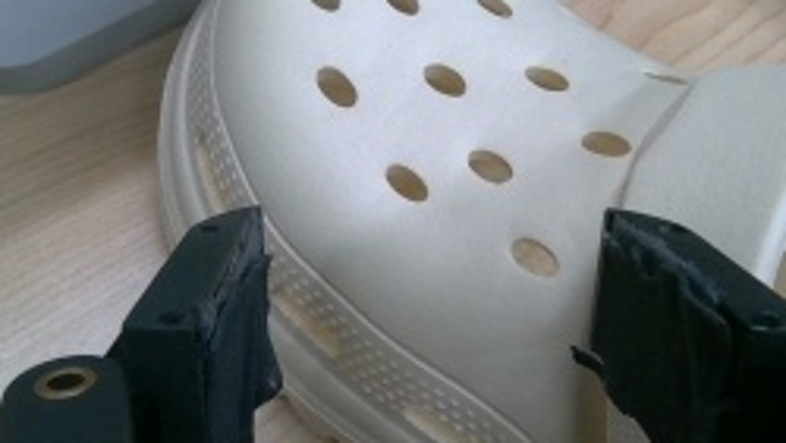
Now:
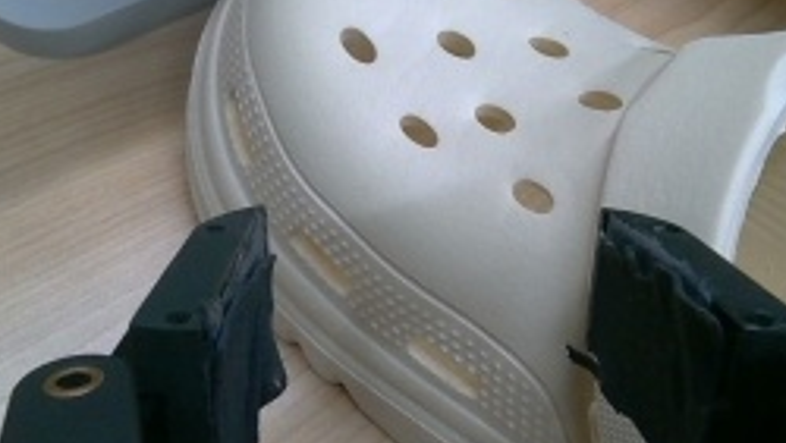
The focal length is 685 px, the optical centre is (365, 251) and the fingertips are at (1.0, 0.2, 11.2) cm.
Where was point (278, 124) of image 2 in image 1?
[252, 177]
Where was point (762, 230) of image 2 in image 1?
out of view
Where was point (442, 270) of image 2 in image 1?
[437, 338]
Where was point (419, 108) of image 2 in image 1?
[406, 156]
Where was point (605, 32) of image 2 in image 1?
[609, 57]
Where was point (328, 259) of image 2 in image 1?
[314, 320]
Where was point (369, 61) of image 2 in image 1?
[349, 105]
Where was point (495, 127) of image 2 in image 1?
[490, 177]
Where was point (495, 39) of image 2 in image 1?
[487, 72]
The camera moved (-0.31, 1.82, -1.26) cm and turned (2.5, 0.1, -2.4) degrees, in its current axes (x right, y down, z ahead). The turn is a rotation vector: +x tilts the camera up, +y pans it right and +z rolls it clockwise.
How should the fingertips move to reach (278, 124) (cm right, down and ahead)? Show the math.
Match in image 1: (252, 177)
Lens distortion: small
Corrected for the turn = (252, 177) rotated by (-2.5, -0.1, 2.4) degrees = (254, 202)
Parallax in y = 202 - 124 = 78 px
Pixels from centre = 202 - 251 = -49 px
Depth = (focal length * move down - pixels from centre * move ahead) / parallax = (685 * 1.82 - (-49) * (-1.26)) / 78 = (1246.7 - 61.74) / 78 = 1184.96 / 78 = 15.2 cm
Right of the camera = (x - centre x) * depth / focal length = (278 - 365) * 15.2 / 685 = -1.9 cm
Down from the camera = (y - centre y) * depth / focal length = (124 - 251) * 15.2 / 685 = -2.8 cm
From the fingertips = (right, down, depth) - fingertips = (-1.9, -2.8, 15.2) - (1.0, 0.2, 11.2) = (-2.9, -3.0, 4.0) cm
Is that point where the fingertips would close? no
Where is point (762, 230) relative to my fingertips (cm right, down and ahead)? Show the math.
Match in image 1: out of view, so can't triangulate
Estimated depth: about 16.6 cm
Right of the camera = (x - centre x) * depth / focal length = (762 - 365) * 16.6 / 685 = 9.6 cm
Down from the camera = (y - centre y) * depth / focal length = (230 - 251) * 16.6 / 685 = -0.5 cm
From the fingertips = (right, down, depth) - fingertips = (9.6, -0.5, 16.6) - (1.0, 0.2, 11.2) = (8.6, -0.7, 5.4) cm
Is that point where the fingertips would close? no
